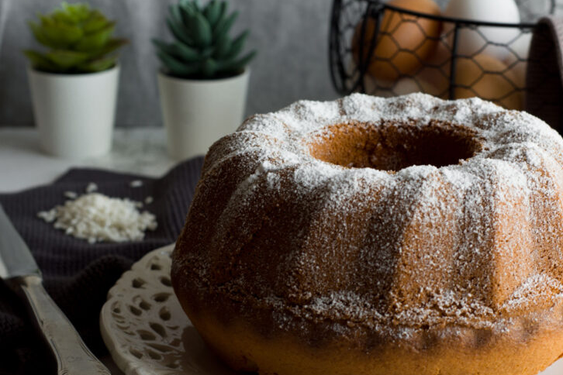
In this picture, how far from the camera is the knife handle, in centimetres? Round it. Return JSON.
=> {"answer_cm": 59}
I need to know if the surface at [550, 230] is closer than 86 cm to the camera. Return JSON.
=> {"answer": true}
Judging by depth only, is the golden brown cake crust nearer to the viewer than the succulent plant at [202, 41]? Return JSON.
=> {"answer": true}
the depth at the white plant pot at [74, 111], in centimetres? Round it. Return JSON.
=> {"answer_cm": 95}
Guess how far the surface at [509, 210] is from the lens. I need it in centimetres. Round it. Return JSON.
=> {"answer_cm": 56}
Distance, the succulent plant at [202, 41] to the knife handle at [67, 349], in centimetres? Round it. Return JSON.
=> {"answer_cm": 40}
Quick one: depth of the surface at [192, 298], in centimetres? Round it. Return JSON.
=> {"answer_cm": 59}
